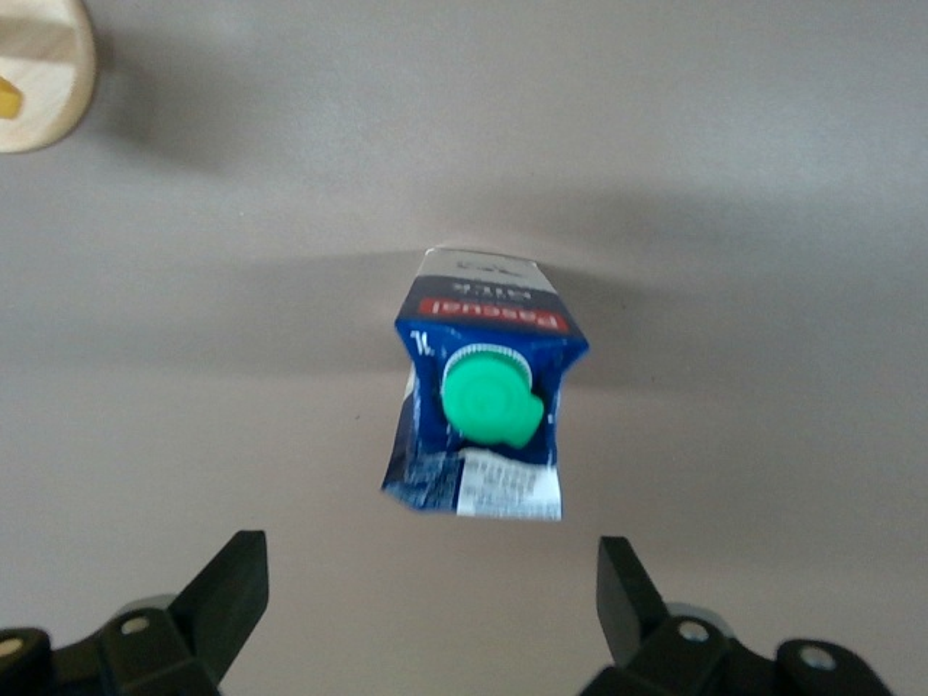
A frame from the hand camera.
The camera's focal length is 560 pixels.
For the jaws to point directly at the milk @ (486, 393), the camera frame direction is up.
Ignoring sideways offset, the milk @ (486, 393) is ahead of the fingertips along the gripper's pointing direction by thirty-three millimetres.
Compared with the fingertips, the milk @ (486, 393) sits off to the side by sixteen millimetres to the right.
